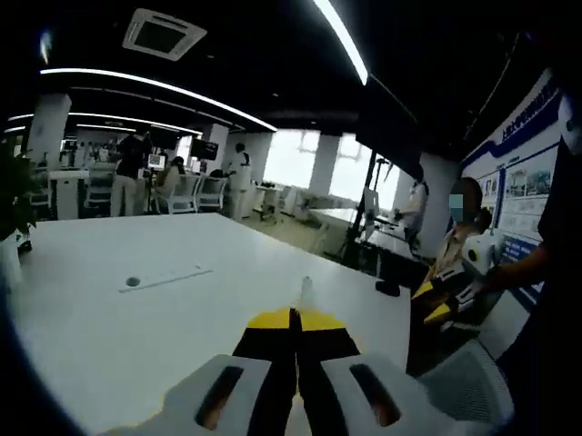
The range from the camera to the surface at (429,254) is 3.68 metres.
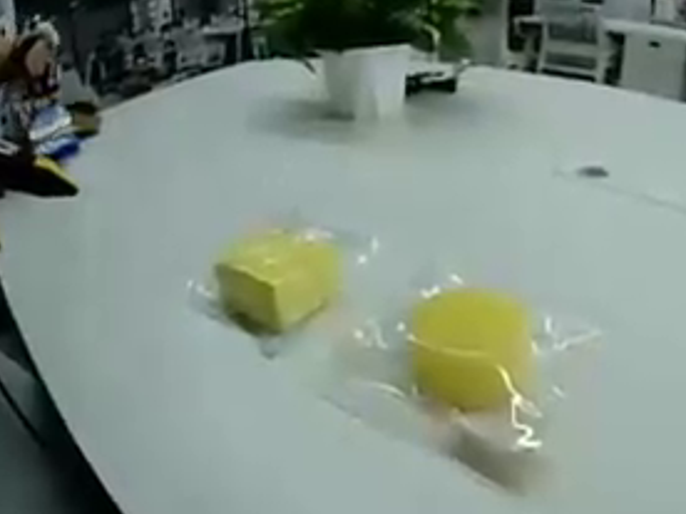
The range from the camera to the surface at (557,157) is 0.64 metres.
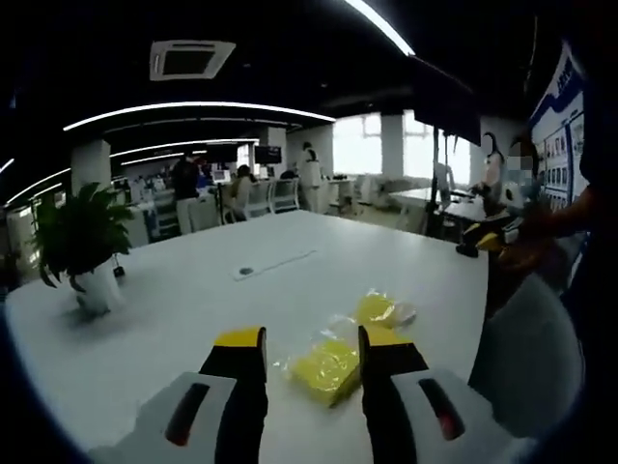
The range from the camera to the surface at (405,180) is 4.49 metres.
